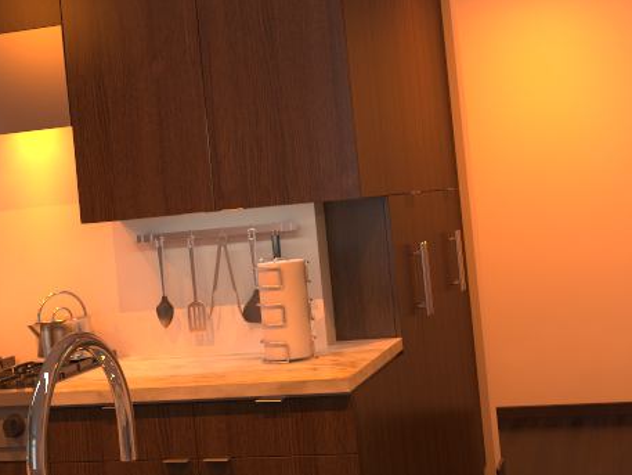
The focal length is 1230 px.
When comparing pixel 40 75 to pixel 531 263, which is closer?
pixel 40 75

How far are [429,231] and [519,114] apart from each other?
2.69m

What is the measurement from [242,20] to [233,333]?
3.36 ft

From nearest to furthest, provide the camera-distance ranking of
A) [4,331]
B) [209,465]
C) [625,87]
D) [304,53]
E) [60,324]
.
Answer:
[209,465]
[304,53]
[60,324]
[4,331]
[625,87]

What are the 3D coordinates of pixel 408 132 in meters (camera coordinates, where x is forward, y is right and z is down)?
(4.47, 0.33, -0.38)

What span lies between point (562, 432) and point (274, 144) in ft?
12.4

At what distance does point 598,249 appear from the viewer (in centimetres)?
715

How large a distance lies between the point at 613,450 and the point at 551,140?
6.08 ft

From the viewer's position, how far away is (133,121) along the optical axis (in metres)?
3.71

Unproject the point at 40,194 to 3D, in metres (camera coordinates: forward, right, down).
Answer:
(4.12, -0.94, -0.15)

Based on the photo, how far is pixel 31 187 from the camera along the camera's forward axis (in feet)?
13.5

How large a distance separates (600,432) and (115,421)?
156 inches

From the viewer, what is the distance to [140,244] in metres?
4.04

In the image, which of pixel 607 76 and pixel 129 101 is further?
pixel 607 76

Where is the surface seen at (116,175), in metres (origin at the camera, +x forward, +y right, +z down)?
(3.73, -0.61, -0.19)

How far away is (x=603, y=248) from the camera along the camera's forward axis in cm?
714

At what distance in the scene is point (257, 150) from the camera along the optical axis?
3616mm

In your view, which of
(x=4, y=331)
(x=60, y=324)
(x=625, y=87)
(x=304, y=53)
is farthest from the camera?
(x=625, y=87)

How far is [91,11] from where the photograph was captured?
3.72m

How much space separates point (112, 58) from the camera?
3711 millimetres

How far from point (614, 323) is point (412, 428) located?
11.2 feet

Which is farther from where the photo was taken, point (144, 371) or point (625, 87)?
point (625, 87)

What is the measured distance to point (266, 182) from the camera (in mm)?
3614
